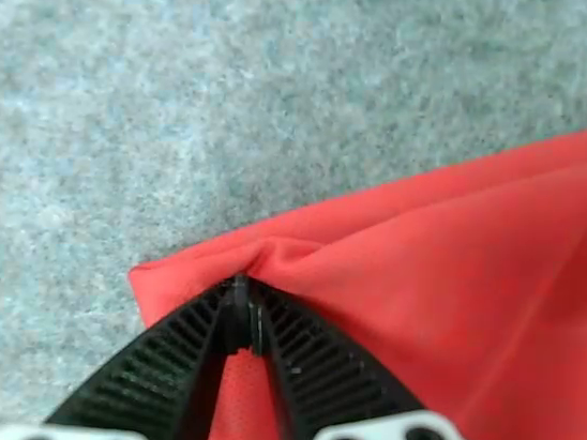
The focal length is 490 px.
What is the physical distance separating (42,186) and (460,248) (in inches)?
3.86

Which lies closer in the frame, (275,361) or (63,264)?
(275,361)

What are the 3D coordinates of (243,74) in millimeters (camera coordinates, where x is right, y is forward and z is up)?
(-11, 111, 33)

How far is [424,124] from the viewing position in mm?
117

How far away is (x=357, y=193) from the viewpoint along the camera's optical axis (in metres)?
0.117

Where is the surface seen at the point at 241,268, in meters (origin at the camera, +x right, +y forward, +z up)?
(-0.012, 0.115, -0.011)

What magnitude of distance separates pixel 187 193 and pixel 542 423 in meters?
0.107

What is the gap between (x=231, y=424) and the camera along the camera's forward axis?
12.1 centimetres

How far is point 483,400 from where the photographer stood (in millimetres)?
126

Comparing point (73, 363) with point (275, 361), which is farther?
point (73, 363)

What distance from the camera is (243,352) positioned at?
0.119 m

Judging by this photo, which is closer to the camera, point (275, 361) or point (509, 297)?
point (275, 361)

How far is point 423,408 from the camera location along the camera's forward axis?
0.083 meters

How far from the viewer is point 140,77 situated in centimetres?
10.9

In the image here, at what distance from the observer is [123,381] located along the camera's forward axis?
0.289 ft

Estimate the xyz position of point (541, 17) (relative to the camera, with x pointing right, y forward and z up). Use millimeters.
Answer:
(57, 114, 46)

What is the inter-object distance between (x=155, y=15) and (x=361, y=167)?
0.192ft

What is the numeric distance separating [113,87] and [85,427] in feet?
0.233

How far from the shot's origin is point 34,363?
12.2 cm

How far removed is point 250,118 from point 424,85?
0.136 ft
